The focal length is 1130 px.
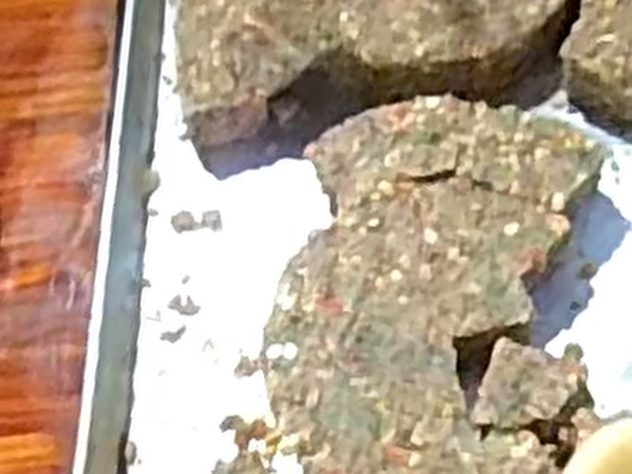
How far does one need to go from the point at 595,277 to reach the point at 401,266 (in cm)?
12.6

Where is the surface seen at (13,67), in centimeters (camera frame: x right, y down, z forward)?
(-20.2, -11.4, 77.6)

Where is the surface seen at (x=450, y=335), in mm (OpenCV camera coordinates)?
(74, 54, 621)

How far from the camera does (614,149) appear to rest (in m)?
0.714

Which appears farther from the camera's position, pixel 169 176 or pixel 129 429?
pixel 169 176

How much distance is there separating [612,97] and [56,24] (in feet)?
1.248

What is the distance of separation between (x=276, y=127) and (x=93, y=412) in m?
0.224

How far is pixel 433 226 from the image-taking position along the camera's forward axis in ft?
2.144

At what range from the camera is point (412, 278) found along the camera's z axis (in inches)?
25.26

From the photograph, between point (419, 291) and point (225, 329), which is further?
point (225, 329)

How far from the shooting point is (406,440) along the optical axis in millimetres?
596

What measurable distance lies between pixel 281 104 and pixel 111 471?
0.259 meters

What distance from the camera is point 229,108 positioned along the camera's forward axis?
724 millimetres

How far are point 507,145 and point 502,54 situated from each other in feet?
0.277

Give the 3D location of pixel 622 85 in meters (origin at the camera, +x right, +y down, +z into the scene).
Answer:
(0.190, -0.094, 0.688)

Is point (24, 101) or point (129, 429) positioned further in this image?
point (24, 101)

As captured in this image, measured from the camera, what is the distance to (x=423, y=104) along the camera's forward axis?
2.259ft

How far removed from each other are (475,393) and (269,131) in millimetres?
245

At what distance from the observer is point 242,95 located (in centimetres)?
72.2

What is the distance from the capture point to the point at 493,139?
66.8 centimetres

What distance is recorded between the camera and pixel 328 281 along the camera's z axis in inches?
25.49
